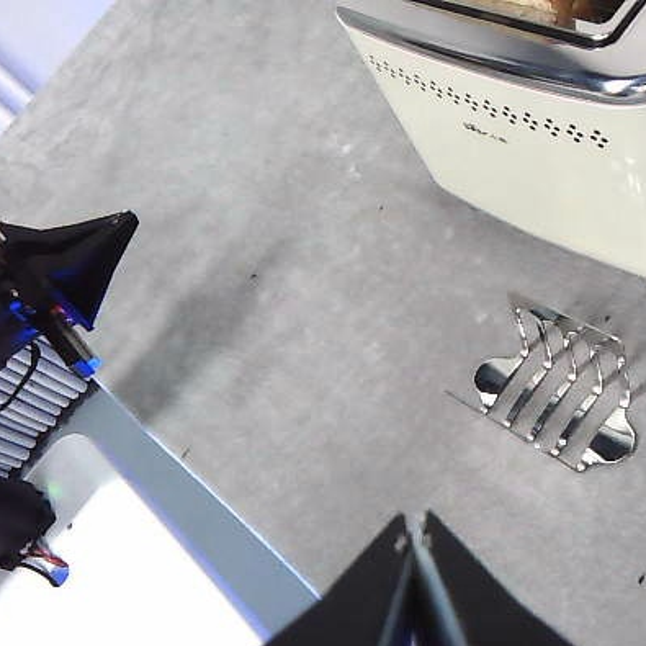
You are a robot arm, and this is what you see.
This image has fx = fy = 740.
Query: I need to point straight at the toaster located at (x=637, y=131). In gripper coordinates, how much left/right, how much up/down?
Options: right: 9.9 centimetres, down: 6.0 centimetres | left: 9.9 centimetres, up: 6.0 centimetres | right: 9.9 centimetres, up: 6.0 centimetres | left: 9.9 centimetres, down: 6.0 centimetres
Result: right: 9.9 centimetres, up: 6.0 centimetres
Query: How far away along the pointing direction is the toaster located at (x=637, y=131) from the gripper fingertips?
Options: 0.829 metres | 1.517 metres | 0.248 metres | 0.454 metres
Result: 0.248 metres
